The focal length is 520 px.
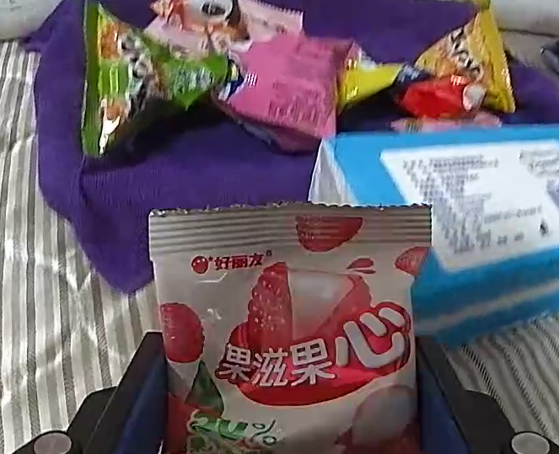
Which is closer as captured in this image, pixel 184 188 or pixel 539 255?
pixel 539 255

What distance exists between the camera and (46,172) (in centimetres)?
21.0

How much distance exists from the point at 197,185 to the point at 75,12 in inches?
7.21

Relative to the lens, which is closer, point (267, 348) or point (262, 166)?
point (267, 348)

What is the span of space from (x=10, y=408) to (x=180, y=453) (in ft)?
0.386

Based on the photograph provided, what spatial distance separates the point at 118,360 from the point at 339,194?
4.48 inches

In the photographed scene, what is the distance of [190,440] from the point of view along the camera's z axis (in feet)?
0.331

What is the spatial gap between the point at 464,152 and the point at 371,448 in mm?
163

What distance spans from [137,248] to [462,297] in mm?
138

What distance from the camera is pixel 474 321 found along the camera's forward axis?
0.204 metres

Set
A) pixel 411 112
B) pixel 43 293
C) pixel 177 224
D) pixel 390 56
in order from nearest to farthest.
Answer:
pixel 177 224 → pixel 43 293 → pixel 411 112 → pixel 390 56

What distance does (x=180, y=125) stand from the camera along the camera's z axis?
0.275 meters

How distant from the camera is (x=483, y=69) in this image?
1.067ft

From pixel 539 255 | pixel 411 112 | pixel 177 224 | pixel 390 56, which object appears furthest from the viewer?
pixel 390 56

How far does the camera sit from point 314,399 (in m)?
0.103

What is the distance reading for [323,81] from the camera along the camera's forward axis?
24.8 centimetres

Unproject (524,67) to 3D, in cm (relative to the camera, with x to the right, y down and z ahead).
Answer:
(18.9, -12.2, 35.5)

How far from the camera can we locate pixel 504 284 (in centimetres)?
19.0

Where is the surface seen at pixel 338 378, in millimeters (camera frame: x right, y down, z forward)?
(12, 31, 104)

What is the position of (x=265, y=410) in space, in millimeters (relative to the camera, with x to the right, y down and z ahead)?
(-3, 38, 103)

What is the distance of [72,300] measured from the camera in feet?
0.707

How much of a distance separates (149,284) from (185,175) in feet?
0.168

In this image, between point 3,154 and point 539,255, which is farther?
point 3,154
